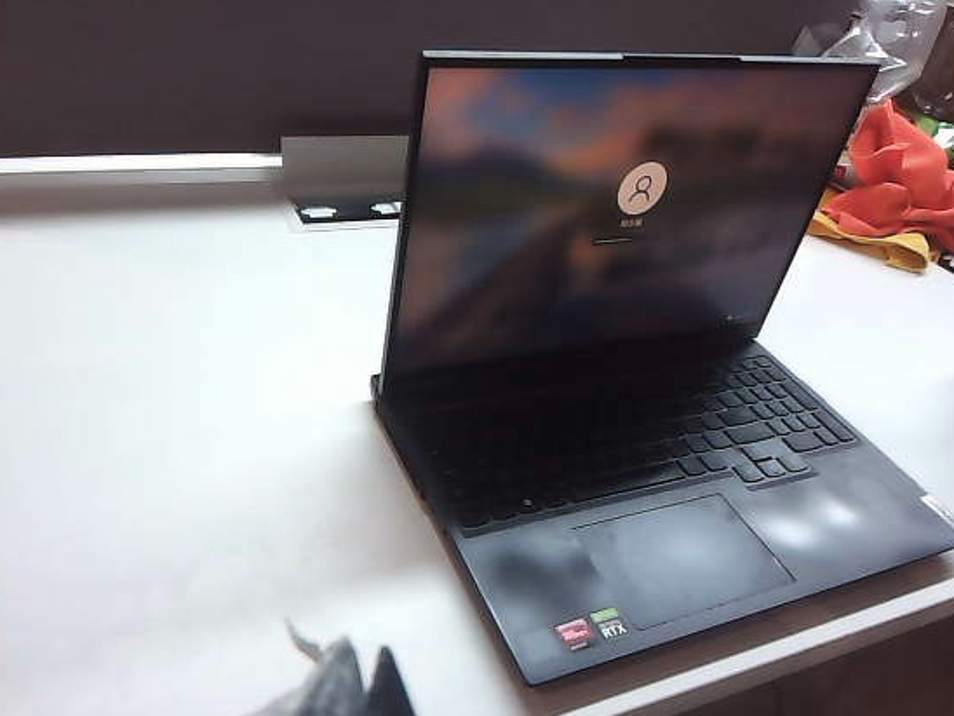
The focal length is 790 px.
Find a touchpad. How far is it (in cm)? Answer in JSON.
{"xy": [685, 558], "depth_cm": 49.5}
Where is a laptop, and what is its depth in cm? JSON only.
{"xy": [638, 483], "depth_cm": 54.2}
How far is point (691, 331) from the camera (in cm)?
67.1
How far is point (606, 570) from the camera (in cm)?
47.9
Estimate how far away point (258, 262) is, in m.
0.744
